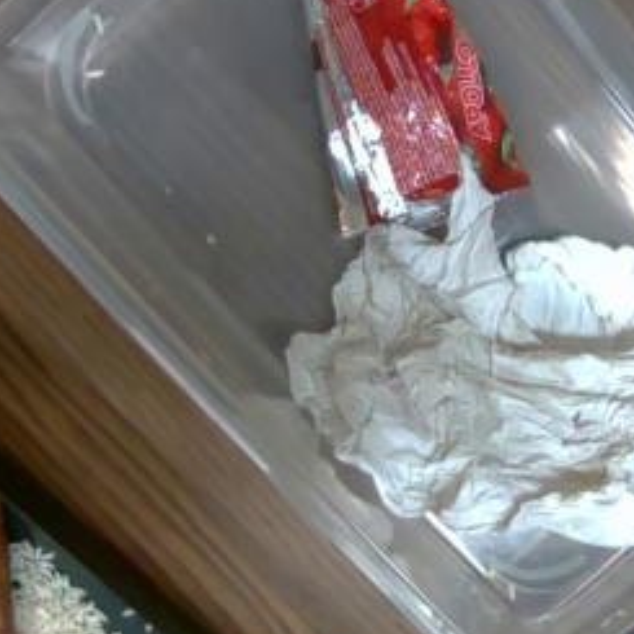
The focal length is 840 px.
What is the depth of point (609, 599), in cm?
33.7
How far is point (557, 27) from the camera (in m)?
0.310
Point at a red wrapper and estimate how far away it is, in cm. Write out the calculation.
Location: (410, 107)
Endpoints: (320, 85), (479, 59)
Apparent size = sqrt((479 - 320)^2 + (85 - 59)^2) = 161 px
Real size: about 5.3 cm
Distance from the camera = focal length * real size / apparent size = 840 * 5.3 / 161 = 27.7 cm
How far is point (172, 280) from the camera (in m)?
0.302
